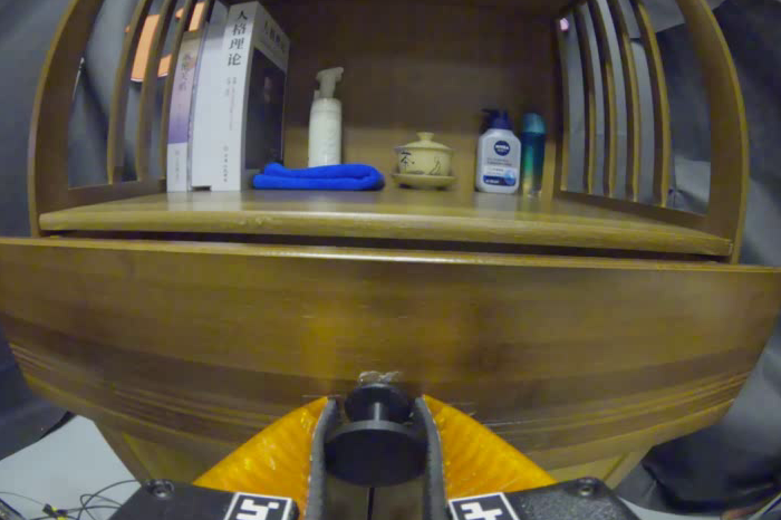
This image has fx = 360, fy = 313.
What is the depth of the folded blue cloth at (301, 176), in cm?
38.8
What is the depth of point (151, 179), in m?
0.336
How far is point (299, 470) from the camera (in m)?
0.086
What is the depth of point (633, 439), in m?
0.158
